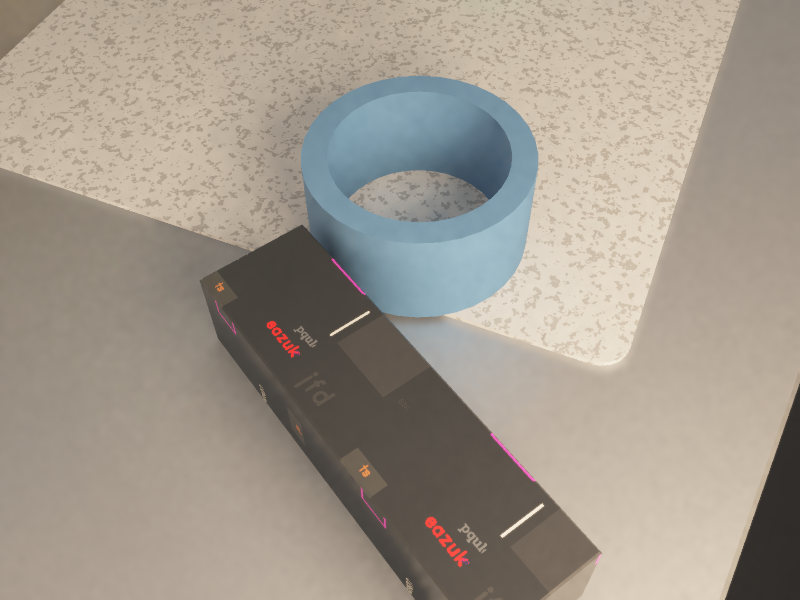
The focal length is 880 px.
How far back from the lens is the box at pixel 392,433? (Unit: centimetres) 29.3 centimeters
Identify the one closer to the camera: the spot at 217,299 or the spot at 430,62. the spot at 217,299
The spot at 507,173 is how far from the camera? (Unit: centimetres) 37.3 centimeters
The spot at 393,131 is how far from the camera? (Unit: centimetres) 39.8 centimeters
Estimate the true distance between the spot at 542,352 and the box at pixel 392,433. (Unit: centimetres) 9.4 centimeters
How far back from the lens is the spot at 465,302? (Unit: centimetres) 36.7 centimeters
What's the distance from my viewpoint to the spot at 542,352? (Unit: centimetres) 36.1 centimeters
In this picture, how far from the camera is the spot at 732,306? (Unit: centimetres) 37.3 centimeters
